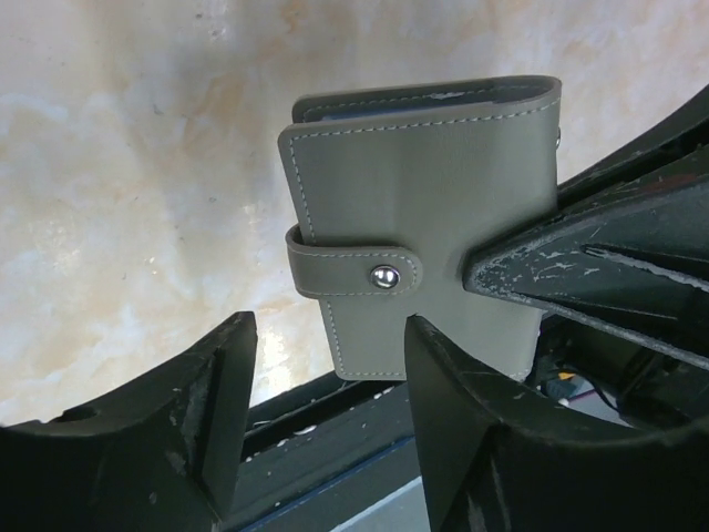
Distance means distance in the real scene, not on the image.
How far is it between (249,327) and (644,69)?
0.379m

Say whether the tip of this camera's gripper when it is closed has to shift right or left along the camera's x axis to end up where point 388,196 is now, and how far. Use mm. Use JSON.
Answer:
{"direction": "right", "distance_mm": 18}

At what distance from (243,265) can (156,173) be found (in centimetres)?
6.4

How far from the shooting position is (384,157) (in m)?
0.134

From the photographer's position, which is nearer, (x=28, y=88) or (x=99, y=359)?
(x=28, y=88)

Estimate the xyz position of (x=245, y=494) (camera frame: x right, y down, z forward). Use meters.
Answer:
(-0.073, 0.152, 0.313)

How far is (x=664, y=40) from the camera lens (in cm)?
36.8

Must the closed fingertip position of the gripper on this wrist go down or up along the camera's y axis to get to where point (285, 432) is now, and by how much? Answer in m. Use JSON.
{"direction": "down", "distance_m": 0.091}

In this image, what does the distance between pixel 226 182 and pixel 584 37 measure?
25.5 cm

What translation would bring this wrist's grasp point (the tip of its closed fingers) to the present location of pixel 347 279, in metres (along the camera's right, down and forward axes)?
(0.006, -0.015, 0.005)

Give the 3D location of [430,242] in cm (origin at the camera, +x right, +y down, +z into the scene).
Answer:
(2.3, -0.7, 15.0)

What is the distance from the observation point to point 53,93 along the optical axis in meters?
0.169

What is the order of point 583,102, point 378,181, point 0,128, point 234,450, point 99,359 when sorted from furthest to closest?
point 583,102, point 99,359, point 0,128, point 378,181, point 234,450

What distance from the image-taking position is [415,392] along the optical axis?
0.401 feet

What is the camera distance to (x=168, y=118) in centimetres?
19.5

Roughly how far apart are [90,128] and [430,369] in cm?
16.0

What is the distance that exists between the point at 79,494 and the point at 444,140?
0.370ft

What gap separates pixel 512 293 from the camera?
0.155 m

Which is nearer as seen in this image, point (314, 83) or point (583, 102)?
point (314, 83)

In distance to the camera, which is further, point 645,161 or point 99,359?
point 99,359

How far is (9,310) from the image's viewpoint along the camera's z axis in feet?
0.621

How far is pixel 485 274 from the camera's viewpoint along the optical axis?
0.153m

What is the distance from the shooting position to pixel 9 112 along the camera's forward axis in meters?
0.163

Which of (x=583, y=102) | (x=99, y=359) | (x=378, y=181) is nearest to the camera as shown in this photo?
(x=378, y=181)

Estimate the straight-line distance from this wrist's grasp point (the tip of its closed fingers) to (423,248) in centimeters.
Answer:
3.9

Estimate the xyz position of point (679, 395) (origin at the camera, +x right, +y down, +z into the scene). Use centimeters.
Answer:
(23.8, 9.5, 36.2)

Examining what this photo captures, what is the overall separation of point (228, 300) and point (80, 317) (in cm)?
7.0
